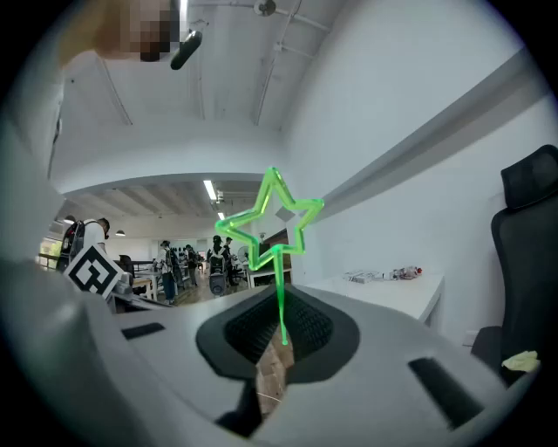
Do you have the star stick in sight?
Yes

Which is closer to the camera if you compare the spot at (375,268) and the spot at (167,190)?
spot at (375,268)

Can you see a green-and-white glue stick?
No

